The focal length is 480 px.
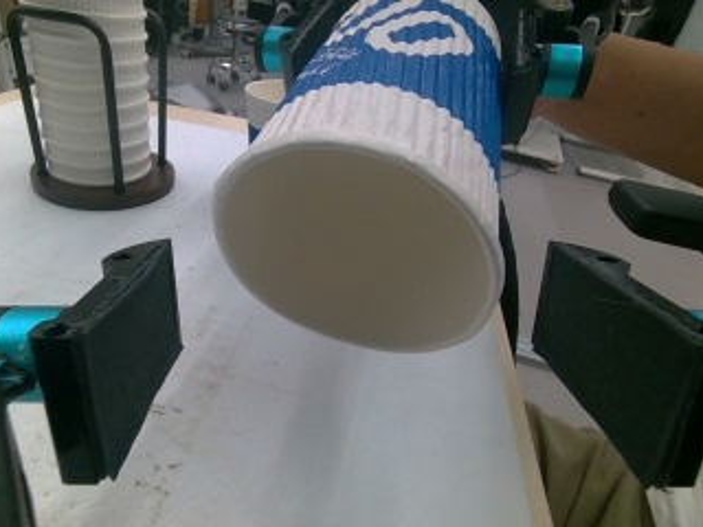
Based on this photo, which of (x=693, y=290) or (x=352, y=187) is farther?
(x=693, y=290)

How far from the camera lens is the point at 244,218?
0.327 ft

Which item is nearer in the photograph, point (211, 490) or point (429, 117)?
point (429, 117)

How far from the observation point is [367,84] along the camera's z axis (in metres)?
0.096

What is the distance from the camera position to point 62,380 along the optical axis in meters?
0.060

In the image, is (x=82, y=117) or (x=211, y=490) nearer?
(x=211, y=490)

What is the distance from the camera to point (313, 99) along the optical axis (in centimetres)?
9.5

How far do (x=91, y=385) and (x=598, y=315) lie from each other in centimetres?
8.2

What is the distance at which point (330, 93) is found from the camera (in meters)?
0.095

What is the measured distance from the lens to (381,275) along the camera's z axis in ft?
0.331

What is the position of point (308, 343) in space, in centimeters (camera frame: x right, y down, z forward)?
(-2.4, 4.3, 25.8)

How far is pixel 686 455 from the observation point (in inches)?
2.80

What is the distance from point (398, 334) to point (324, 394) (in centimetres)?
13.0

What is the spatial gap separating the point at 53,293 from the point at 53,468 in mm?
115

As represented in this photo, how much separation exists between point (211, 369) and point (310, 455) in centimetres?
6.5

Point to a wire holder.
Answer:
[95, 183]

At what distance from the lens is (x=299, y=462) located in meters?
0.196

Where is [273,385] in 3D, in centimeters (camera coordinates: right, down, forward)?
(-3.8, 5.9, 22.8)
